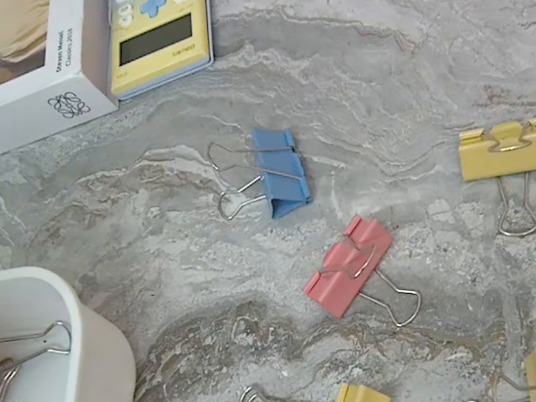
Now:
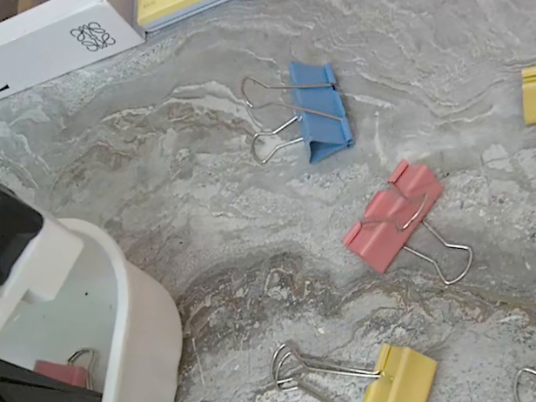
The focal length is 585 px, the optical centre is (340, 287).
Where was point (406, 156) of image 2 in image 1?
[360, 210]
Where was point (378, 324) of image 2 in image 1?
[337, 366]
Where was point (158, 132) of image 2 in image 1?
[131, 192]
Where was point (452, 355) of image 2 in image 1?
[405, 391]
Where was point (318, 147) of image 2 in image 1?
[279, 204]
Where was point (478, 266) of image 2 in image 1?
[426, 309]
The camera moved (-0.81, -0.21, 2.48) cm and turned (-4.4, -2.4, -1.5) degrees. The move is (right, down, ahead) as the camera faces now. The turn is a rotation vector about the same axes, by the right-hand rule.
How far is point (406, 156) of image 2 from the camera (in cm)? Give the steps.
In image 1: (360, 210)
Lens distortion: small, but non-square pixels can throw off triangulation
Depth by eye ≈ 30.8 cm
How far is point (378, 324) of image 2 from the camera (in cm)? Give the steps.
In image 1: (337, 366)
Lens distortion: small, but non-square pixels can throw off triangulation
Depth by eye ≈ 28.9 cm
